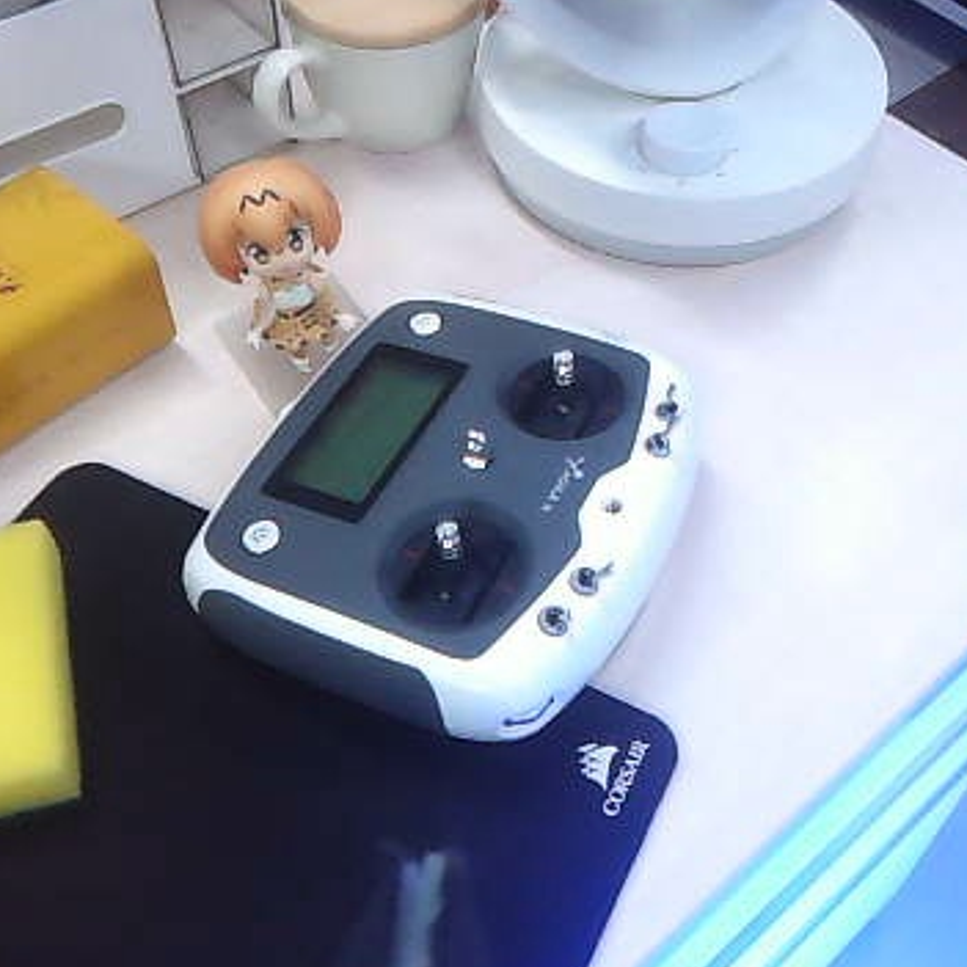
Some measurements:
Q: fingers to the controller @ (453, 511) how far
Roughly is fine. Write numbers in words.
A: Thirty-five centimetres.
